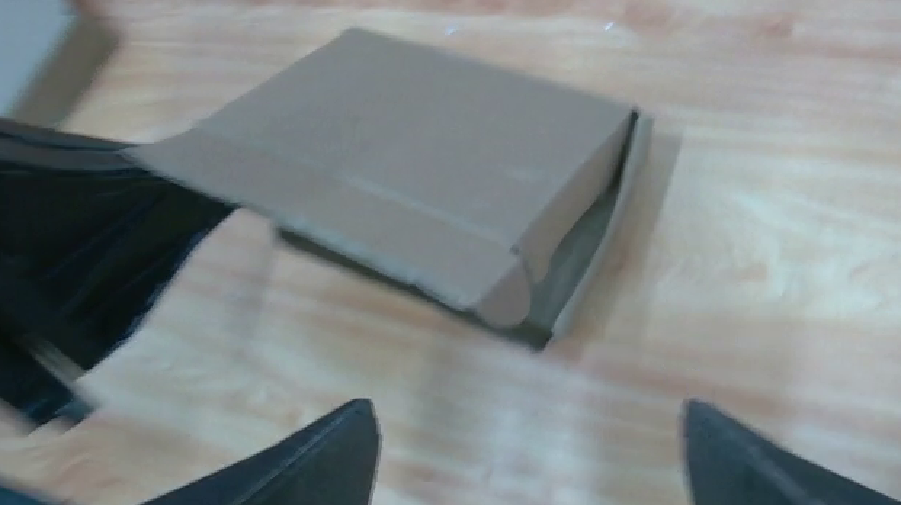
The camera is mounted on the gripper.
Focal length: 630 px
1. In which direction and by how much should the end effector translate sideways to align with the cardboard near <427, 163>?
Roughly 1.0 inches left for the cardboard near <427, 163>.
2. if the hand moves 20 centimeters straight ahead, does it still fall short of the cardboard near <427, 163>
nope
